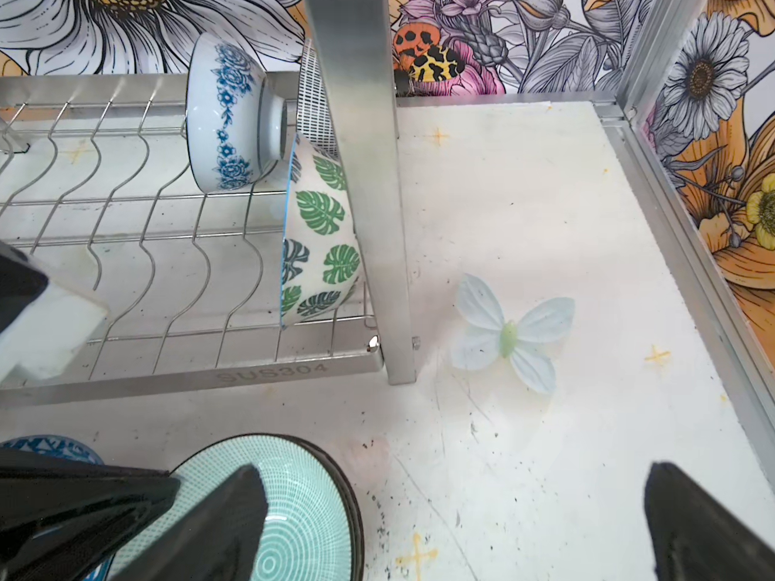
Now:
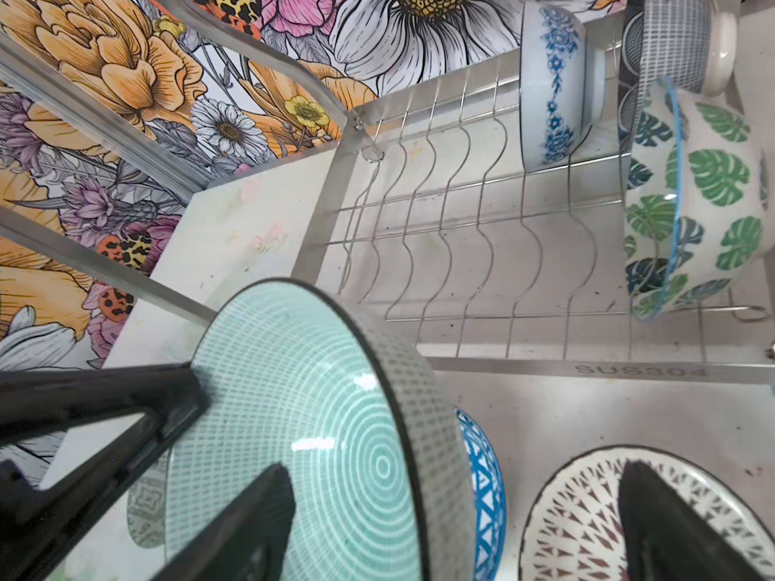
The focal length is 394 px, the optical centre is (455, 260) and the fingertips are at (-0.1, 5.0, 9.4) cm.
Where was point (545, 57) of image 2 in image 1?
[215, 90]
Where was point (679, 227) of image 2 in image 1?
[286, 247]
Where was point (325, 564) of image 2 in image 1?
out of view
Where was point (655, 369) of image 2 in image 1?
[286, 369]
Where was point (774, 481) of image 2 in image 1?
[380, 448]
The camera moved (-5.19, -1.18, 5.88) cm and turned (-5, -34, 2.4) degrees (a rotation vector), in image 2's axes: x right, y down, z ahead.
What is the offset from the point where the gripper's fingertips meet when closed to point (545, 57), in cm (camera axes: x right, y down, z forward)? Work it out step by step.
Same point in image 1: (215, 90)
Lens distortion: small
Corrected for the turn = (215, 90) rotated by (5, 34, -2.4) degrees = (463, 81)
Shift in x = 463 − 545 = -82 px
Pixels from centre = 463 − 455 = 8 px
Depth = (focal length × move right − pixels from centre × move ahead) / shift = (394 × (-5.19) − 8 × 5.88) / (-82) = (-2044.86 − 47.04) / (-82) = -2091.9 / (-82) = 25.5 cm
Right of the camera ≈ 5.9 cm
Down from the camera ≈ -12.3 cm
From the fingertips = (right, down, depth) − fingertips = (5.9, -12.3, 25.5) − (-0.1, 5.0, 9.4) = (6.0, -17.3, 16.1) cm
Between the fingers? no
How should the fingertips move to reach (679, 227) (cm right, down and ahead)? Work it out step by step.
Same point in image 1: (286, 247)
Lens distortion: small
Corrected for the turn = (286, 247) rotated by (5, 34, -2.4) degrees = (529, 215)
Shift in x = 529 − 679 = -150 px
Pixels from centre = 529 − 455 = 74 px
Depth = (focal length × move right − pixels from centre × move ahead) / shift = (394 × (-5.19) − 74 × 5.88) / (-150) = (-2044.86 − 435.12) / (-150) = -2479.98 / (-150) = 16.5 cm
Right of the camera = (x − centre x) × depth / focal length = (679 − 455) × 16.5 / 394 = 9.4 cm
Down from the camera = (y − centre y) × depth / focal length = (227 − 260) × 16.5 / 394 = -1.4 cm
From the fingertips = (right, down, depth) − fingertips = (9.4, -1.4, 16.5) − (-0.1, 5.0, 9.4) = (9.5, -6.4, 7.1) cm
Between the fingers? no
